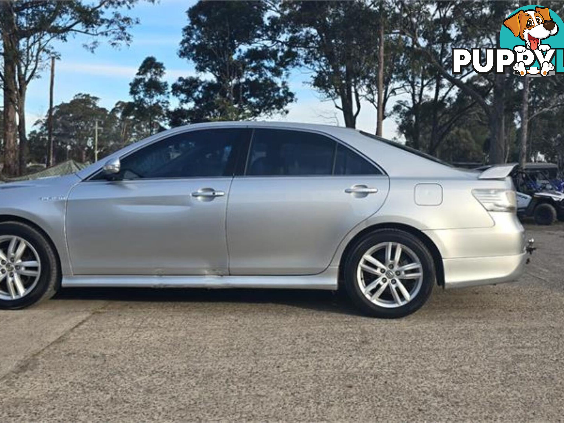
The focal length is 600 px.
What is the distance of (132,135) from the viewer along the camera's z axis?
7216 centimetres

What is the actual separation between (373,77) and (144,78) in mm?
18187

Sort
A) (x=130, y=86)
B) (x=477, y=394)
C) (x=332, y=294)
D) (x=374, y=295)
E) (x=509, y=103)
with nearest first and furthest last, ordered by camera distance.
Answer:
(x=477, y=394)
(x=374, y=295)
(x=332, y=294)
(x=509, y=103)
(x=130, y=86)

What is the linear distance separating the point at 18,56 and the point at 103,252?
28801mm

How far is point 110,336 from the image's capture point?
4.39 meters

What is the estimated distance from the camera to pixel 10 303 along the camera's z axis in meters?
5.04

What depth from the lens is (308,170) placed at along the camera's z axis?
5132mm

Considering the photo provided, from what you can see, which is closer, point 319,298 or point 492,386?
point 492,386

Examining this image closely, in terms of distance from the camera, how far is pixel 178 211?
4.99m

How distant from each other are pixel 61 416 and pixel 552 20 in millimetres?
24887

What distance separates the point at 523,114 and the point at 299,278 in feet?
75.6

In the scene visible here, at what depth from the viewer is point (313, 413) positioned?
10.4 ft

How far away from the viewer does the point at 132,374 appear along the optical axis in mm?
3661

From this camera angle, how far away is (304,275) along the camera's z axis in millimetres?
5013

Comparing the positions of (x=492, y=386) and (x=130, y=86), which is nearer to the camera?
(x=492, y=386)

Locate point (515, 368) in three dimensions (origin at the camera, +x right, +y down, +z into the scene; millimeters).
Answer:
(1470, 988, 3862)

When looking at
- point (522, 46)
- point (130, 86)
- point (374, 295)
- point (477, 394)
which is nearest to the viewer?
point (477, 394)

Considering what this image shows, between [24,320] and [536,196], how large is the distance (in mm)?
17832

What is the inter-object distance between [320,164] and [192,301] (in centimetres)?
172

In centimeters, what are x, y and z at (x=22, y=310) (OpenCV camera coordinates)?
(-221, 85, 505)

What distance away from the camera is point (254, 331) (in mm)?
4585

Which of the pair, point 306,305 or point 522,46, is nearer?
point 306,305

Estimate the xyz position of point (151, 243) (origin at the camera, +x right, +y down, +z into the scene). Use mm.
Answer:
(-1092, 265, 4996)
